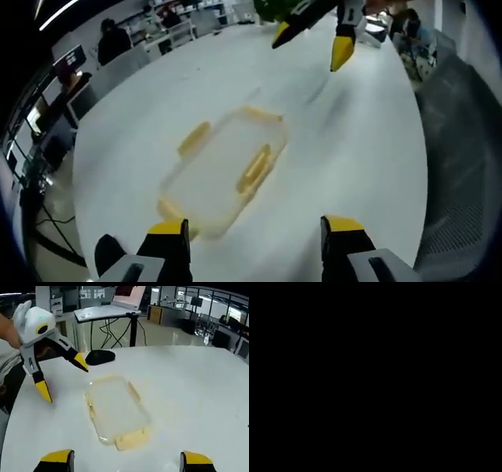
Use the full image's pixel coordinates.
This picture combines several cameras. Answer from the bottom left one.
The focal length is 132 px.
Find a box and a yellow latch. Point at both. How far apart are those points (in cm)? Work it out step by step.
Box: at (116, 410), depth ≈ 27.5 cm
Yellow latch: at (132, 440), depth ≈ 21.9 cm
Gap in the image plane ≈ 5.4 cm
Depth gap = 27.5 - 21.9 = 5.6 cm
Distance = √(gap in the image plane² + depth gap²) = √(5.4² + 5.6²) = 7.8 cm
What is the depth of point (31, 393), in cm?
30.0
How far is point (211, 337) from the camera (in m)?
3.580
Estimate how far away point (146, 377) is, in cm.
37.5
